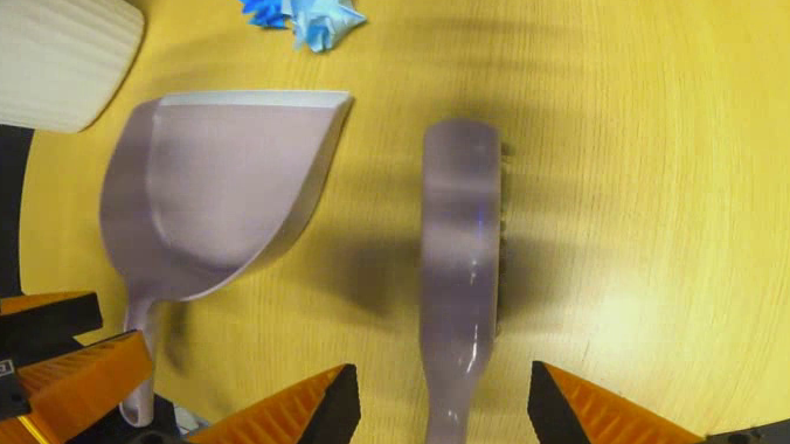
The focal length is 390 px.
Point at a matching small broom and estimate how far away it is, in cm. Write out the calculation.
Location: (458, 244)
Edges: (420, 335), (493, 338)
Span in the image = √((493 - 420)² + (338 - 335)²) = 73 px
Real span ≈ 3.2 cm
Distance = focal length · real span / span in the image = 390 · 3.2 / 73 = 17.1 cm
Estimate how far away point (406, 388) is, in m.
0.223
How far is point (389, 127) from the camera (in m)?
0.211
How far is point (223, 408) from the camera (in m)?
0.265
